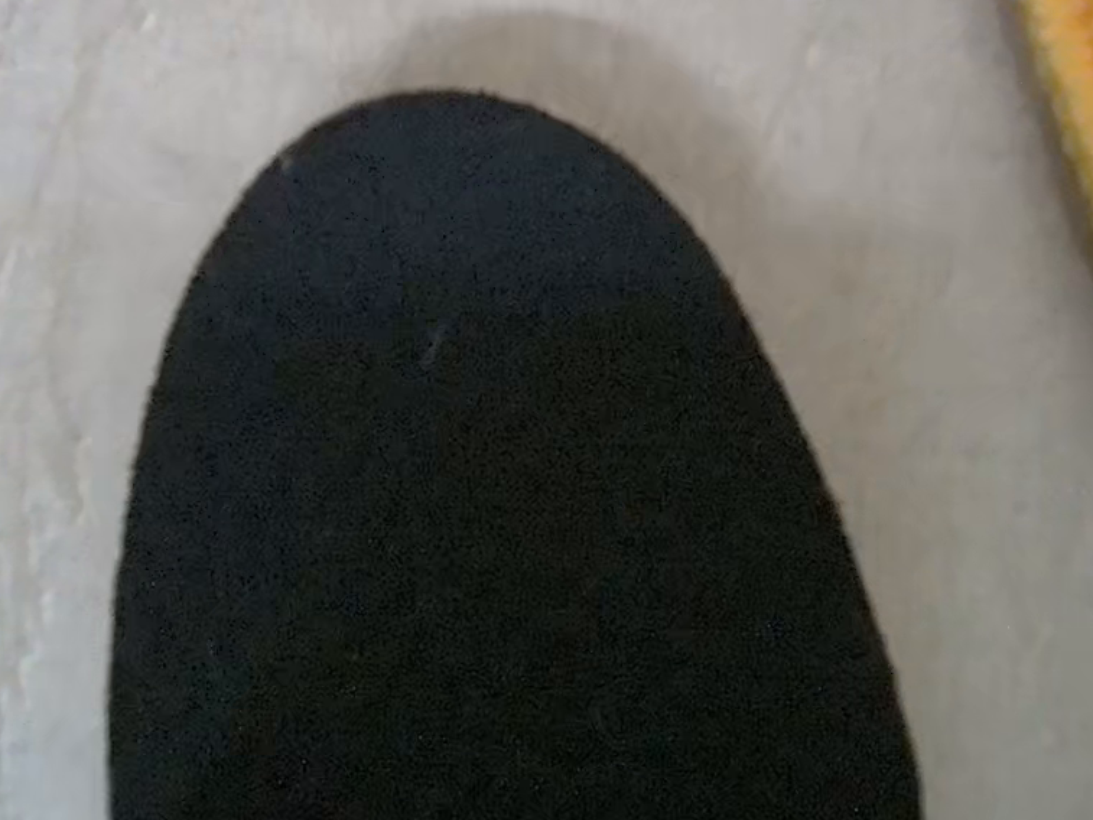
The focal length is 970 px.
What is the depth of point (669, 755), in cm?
9.1
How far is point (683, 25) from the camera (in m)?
0.10
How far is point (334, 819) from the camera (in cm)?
8.9
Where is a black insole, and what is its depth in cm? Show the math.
Location: (521, 790)
Edges: (111, 692), (892, 687)
Size in the image = sqrt((892 - 111)^2 + (692 - 687)^2) = 781 px
Real size: about 7.4 cm
Depth = focal length * real size / size in the image = 970 * 7.4 / 781 = 9.2 cm
